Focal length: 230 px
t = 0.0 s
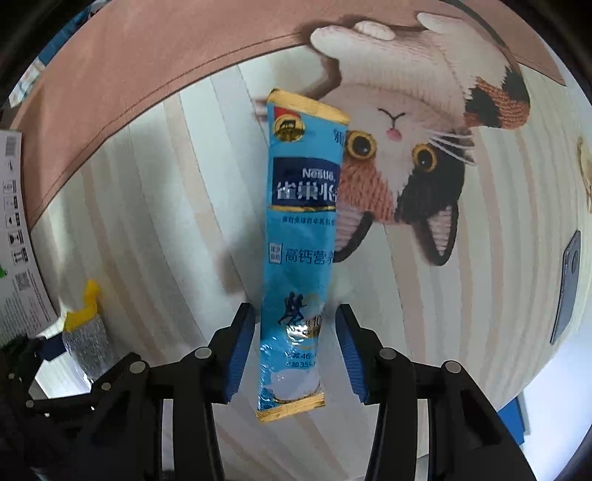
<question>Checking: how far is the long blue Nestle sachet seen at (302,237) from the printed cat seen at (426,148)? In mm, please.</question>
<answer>roughly 72 millimeters</answer>
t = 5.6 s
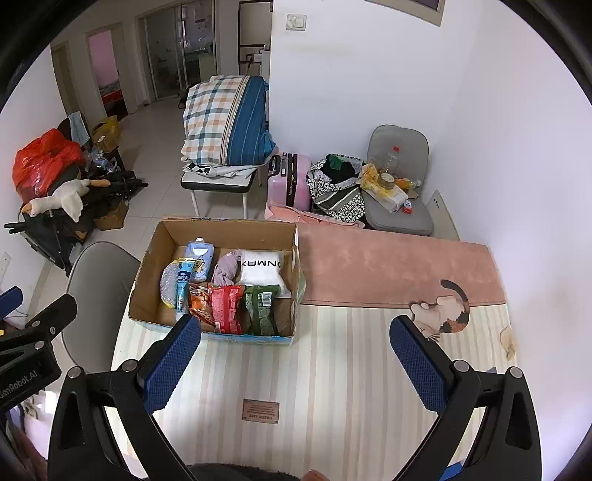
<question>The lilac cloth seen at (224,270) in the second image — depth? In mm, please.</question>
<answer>roughly 505 millimeters</answer>
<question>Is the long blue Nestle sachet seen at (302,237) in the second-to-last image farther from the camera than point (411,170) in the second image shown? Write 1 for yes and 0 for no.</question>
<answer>0</answer>
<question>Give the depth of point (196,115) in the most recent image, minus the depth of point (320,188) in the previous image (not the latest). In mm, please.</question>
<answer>952 millimeters</answer>
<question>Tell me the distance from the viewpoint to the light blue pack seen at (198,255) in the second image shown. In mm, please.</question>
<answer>roughly 529 millimeters</answer>
